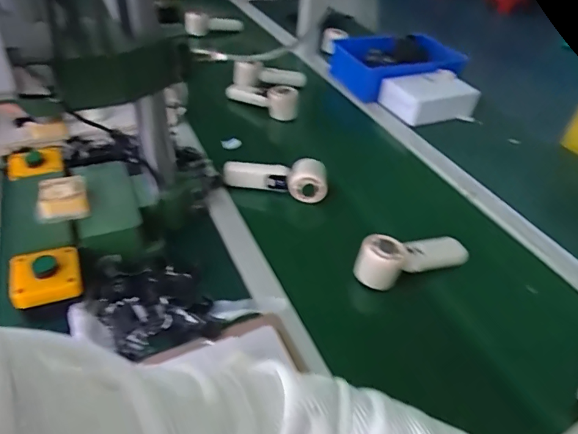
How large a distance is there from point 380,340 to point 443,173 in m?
0.399

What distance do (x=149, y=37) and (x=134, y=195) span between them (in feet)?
0.775

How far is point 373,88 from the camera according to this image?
1007 mm

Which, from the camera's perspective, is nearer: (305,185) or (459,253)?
(459,253)

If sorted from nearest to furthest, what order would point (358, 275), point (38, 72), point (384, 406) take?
1. point (384, 406)
2. point (38, 72)
3. point (358, 275)

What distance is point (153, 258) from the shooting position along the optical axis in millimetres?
594

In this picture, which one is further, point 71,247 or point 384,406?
point 71,247

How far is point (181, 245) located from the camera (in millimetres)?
660

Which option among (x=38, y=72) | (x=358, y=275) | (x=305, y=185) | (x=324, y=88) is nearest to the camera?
(x=38, y=72)

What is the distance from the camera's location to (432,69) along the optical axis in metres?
1.038

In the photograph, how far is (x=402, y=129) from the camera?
0.948 metres

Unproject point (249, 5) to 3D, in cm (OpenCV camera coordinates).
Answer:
(-16.0, -85.9, 175.9)

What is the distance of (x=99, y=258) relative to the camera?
567 mm

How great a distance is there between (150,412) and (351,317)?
1.428 ft

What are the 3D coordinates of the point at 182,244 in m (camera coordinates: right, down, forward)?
(-0.162, 0.042, 0.662)

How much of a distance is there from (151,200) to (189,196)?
56 millimetres

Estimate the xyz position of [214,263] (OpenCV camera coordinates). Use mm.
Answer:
(-119, 75, 694)

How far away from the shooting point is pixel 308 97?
1.067 meters

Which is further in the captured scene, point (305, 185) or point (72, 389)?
point (305, 185)

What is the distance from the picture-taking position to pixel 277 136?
3.520ft

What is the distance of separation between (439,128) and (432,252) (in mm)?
444

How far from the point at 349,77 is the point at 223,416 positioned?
93.2cm

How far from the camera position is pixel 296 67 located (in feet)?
3.511
